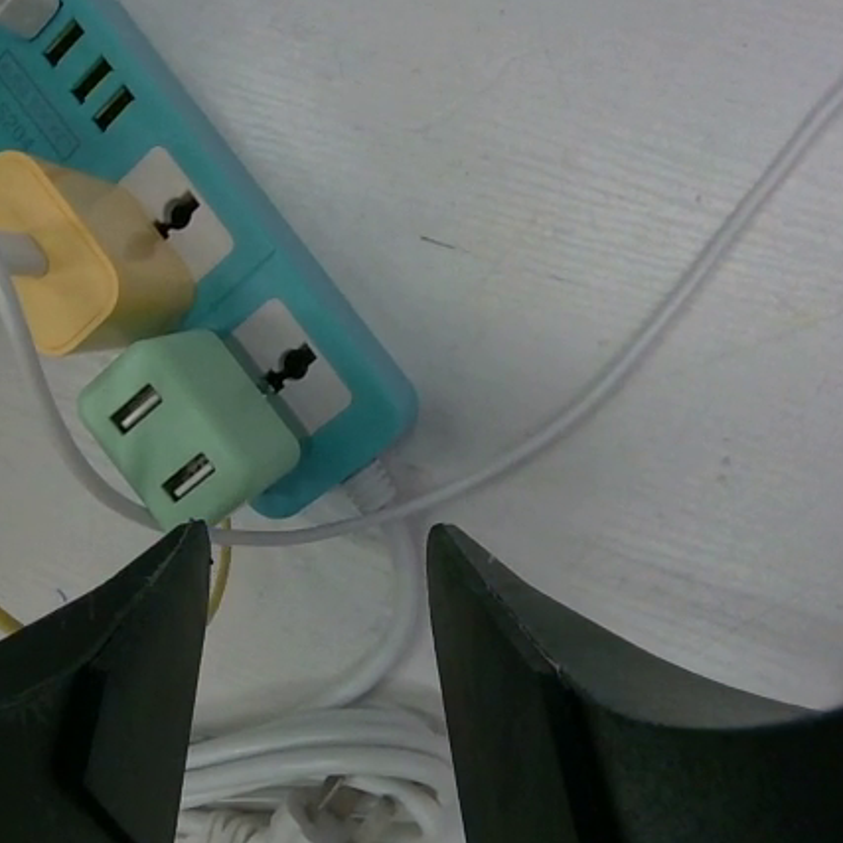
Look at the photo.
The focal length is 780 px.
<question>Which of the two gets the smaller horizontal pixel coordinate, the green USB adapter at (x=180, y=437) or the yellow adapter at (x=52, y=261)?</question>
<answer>the yellow adapter</answer>
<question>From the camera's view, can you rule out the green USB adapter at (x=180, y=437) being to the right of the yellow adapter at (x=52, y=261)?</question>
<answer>no</answer>
